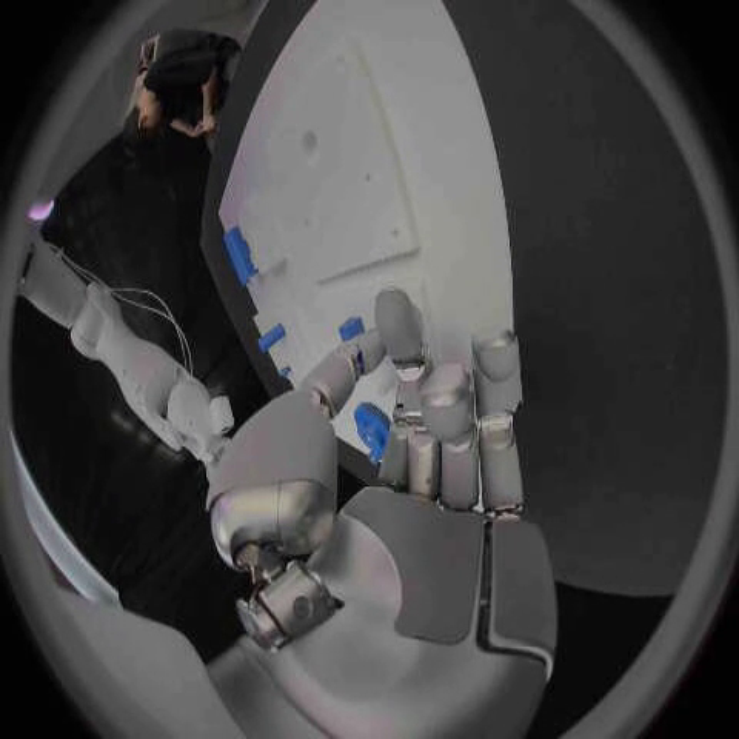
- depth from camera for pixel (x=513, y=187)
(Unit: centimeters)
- It's about 7.0 centimeters away.
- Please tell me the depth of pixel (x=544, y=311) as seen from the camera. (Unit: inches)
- Depth: 3.4 inches.
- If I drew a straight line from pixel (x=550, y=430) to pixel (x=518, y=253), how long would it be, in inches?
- About 3.9 inches.
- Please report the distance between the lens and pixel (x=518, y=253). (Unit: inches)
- That's 3.3 inches.
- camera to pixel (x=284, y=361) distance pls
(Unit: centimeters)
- Approximately 33.1 centimeters.
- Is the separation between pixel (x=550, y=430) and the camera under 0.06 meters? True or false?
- false
